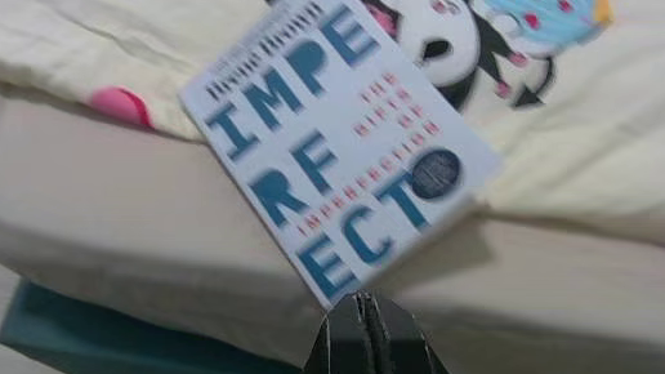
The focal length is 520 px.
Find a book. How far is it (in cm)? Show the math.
Location: (338, 190)
Edges: (248, 198), (415, 65)
Apparent span = sqrt((415 - 248)**2 + (198 - 65)**2) = 213 px
True span ~ 14.5 cm
Distance = focal length * true span / apparent span = 520 * 14.5 / 213 = 35.4 cm
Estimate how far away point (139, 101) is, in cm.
39.4
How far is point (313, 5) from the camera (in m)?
0.374
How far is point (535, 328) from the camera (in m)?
0.375
